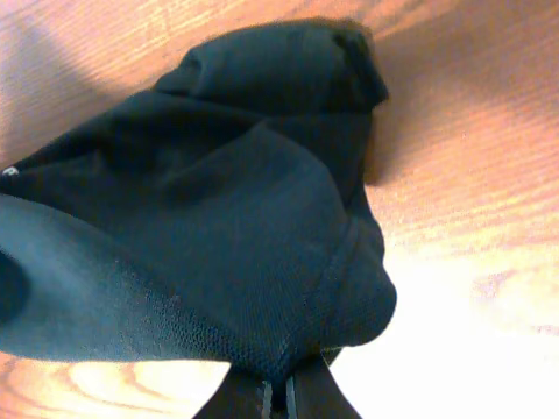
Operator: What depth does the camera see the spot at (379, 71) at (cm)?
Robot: 27.4 cm
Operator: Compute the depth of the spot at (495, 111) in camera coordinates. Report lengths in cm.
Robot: 24.5 cm
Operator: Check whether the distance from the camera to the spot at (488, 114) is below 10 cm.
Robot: no
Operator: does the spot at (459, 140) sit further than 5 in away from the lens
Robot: yes
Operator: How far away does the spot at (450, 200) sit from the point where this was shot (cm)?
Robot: 25.8 cm
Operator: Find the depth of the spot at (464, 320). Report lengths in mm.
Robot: 255 mm
